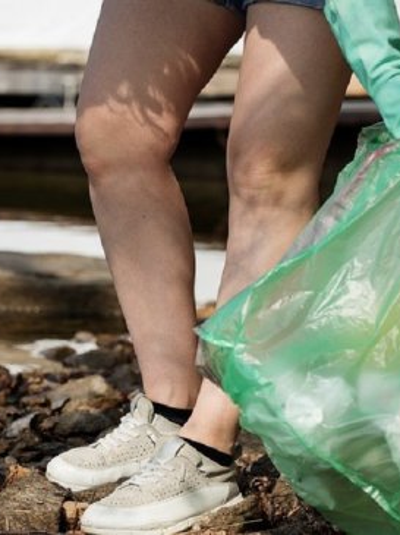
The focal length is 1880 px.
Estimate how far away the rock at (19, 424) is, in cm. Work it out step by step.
Opposite edges: (5, 435), (37, 412)
Actual size ~ 10.3 cm
Apparent size = sqrt((37 - 5)**2 + (435 - 412)**2) = 39 px
Depth = focal length * actual size / apparent size = 1880 * 10.3 / 39 = 496.5 cm
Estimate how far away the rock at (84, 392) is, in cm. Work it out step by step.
Opposite edges: (46, 395), (119, 392)
Actual size ~ 21.0 cm
Apparent size = sqrt((119 - 46)**2 + (395 - 392)**2) = 73 px
Depth = focal length * actual size / apparent size = 1880 * 21.0 / 73 = 540.8 cm
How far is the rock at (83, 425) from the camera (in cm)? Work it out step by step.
Opposite edges: (53, 425), (114, 420)
Actual size ~ 16.3 cm
Apparent size = sqrt((114 - 53)**2 + (425 - 420)**2) = 61 px
Depth = focal length * actual size / apparent size = 1880 * 16.3 / 61 = 502.4 cm
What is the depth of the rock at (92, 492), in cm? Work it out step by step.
Opposite edges: (71, 497), (118, 483)
Actual size ~ 10.1 cm
Apparent size = sqrt((118 - 71)**2 + (497 - 483)**2) = 49 px
Depth = focal length * actual size / apparent size = 1880 * 10.1 / 49 = 387.5 cm
